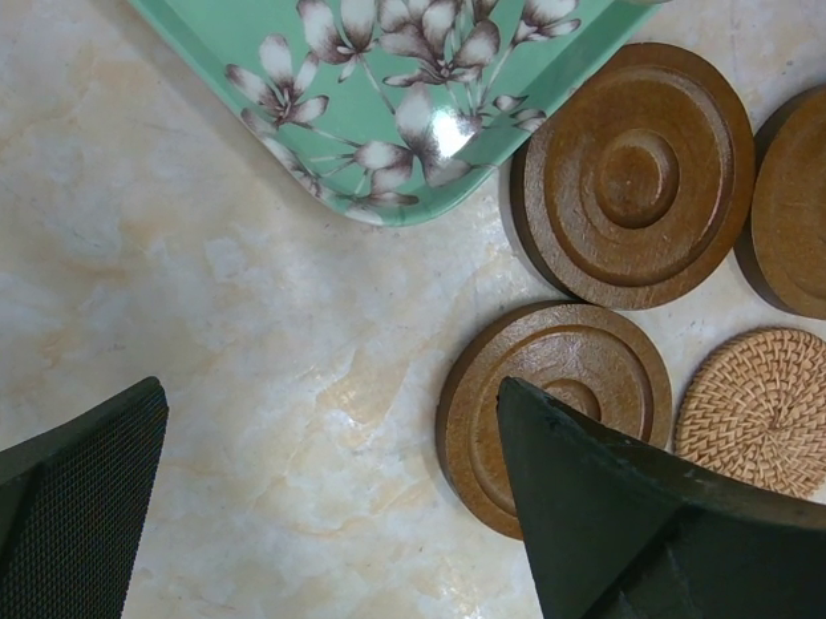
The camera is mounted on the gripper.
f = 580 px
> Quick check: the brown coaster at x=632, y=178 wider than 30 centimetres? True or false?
False.
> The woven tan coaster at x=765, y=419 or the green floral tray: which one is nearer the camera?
The green floral tray is closer.
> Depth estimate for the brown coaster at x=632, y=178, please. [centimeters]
It's about 24.0 centimetres away.
